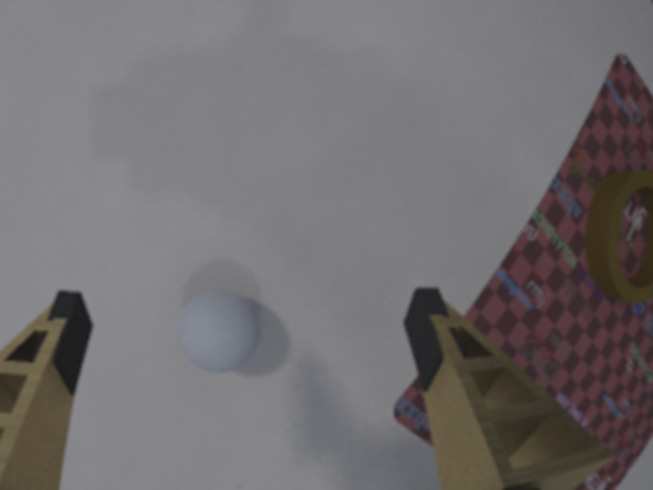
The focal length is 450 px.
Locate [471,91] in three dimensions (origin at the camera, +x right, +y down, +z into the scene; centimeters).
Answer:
(9.4, -9.6, 26.8)

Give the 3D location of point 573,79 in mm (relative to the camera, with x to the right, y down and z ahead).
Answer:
(187, -119, 290)

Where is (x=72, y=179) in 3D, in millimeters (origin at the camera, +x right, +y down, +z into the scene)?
(-136, -36, 215)

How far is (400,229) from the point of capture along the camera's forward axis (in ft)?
0.867

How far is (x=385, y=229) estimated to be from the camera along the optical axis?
0.859 ft

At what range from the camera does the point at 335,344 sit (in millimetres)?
262

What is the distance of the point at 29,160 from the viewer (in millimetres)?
207

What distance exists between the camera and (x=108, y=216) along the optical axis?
0.222m

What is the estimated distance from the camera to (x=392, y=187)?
26.1 cm

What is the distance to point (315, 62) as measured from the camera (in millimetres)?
242

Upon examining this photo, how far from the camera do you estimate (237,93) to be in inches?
9.17

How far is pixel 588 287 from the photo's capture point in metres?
0.309
